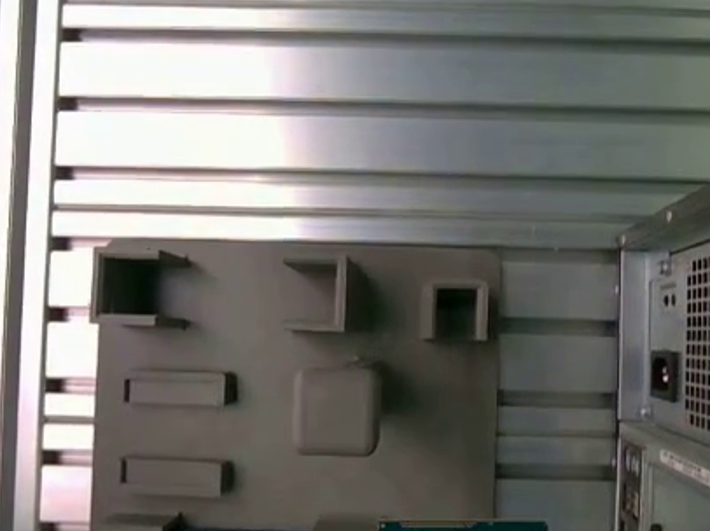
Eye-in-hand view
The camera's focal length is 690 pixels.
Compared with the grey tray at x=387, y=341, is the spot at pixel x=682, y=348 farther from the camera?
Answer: No.
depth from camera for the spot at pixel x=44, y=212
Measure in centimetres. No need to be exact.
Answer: I'd say 41 cm.
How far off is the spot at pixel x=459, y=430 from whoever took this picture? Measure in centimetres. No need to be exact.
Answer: About 37 cm from the camera.
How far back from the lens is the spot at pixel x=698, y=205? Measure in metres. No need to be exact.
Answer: The depth is 0.25 m.
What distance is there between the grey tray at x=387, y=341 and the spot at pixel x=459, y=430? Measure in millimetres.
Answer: Around 62 mm, point to point.
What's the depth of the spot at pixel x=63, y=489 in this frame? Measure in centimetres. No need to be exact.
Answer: The depth is 39 cm.
